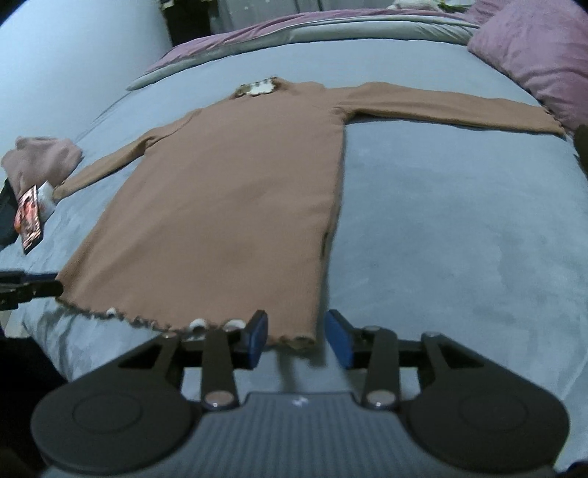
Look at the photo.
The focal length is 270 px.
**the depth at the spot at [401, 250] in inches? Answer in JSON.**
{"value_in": 8.3}

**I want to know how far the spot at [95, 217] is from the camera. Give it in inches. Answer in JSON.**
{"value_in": 14.0}

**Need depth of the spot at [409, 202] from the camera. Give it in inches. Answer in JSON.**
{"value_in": 9.4}

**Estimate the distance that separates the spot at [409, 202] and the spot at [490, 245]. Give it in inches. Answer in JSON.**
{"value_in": 3.4}

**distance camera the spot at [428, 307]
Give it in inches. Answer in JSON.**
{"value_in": 7.0}

